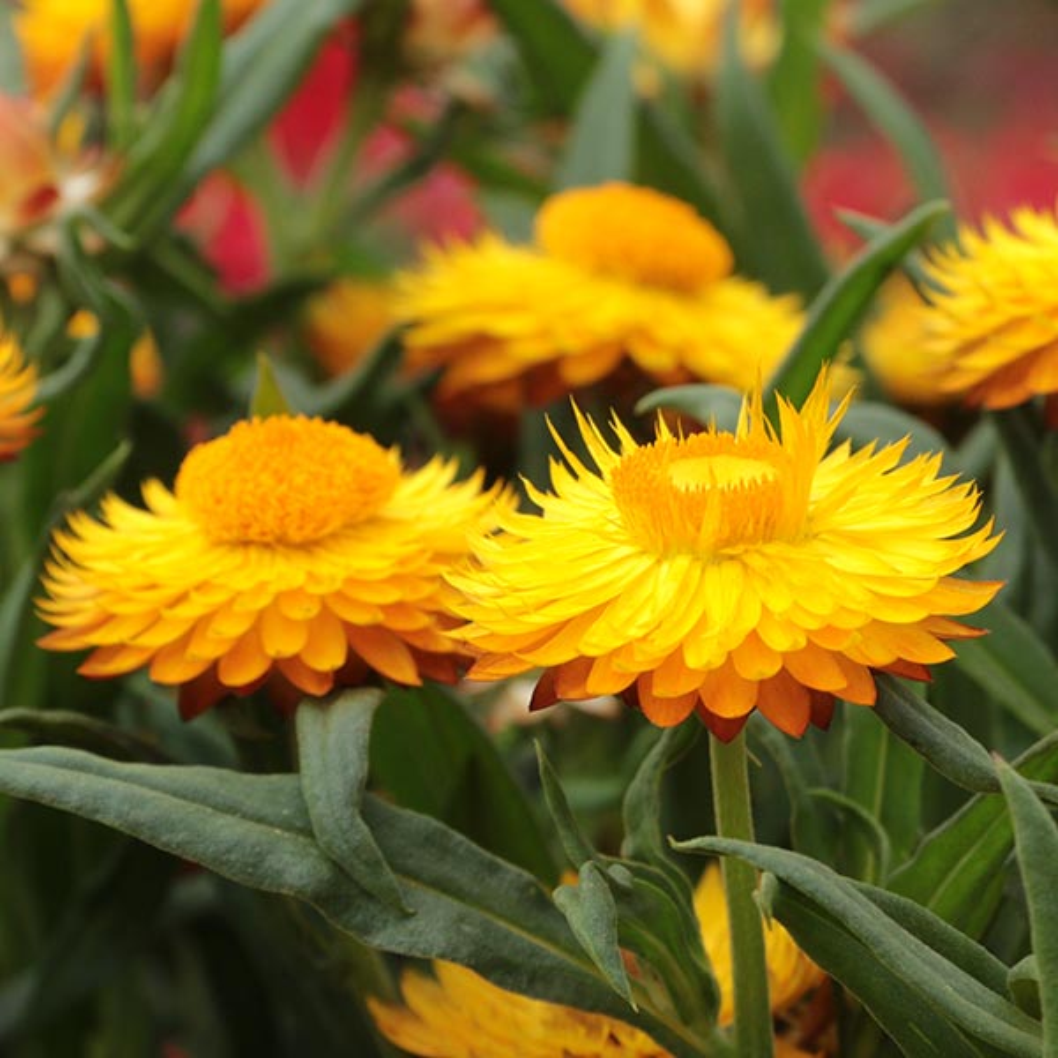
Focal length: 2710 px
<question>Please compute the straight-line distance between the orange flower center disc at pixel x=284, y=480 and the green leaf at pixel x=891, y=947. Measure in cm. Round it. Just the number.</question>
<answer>8</answer>
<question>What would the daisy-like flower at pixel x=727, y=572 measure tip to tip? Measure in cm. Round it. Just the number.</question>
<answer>5</answer>
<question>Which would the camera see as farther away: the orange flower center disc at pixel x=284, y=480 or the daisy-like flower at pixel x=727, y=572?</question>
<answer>orange flower center disc</answer>
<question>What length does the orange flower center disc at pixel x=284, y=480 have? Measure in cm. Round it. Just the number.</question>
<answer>2</answer>
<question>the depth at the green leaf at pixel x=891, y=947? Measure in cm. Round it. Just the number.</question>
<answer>23</answer>
